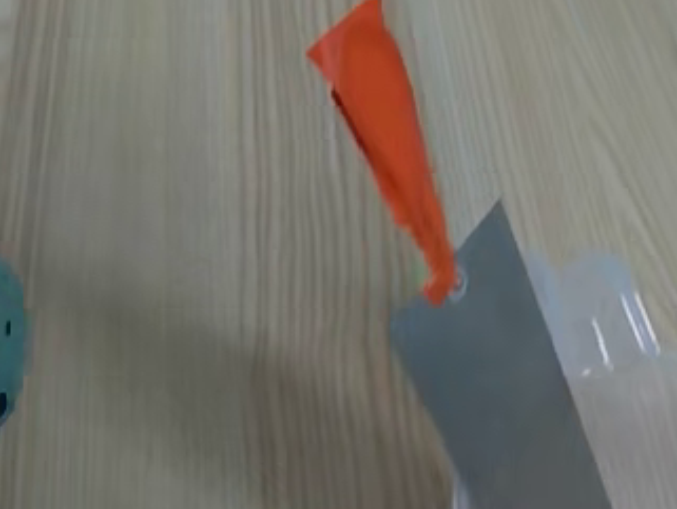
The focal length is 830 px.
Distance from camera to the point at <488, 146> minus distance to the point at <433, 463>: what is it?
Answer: roughly 7.8 cm
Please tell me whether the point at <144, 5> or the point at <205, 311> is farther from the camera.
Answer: the point at <144, 5>
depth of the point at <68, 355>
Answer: roughly 28.0 cm
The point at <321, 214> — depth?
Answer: roughly 32.1 cm
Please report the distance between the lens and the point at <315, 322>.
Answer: roughly 29.6 cm
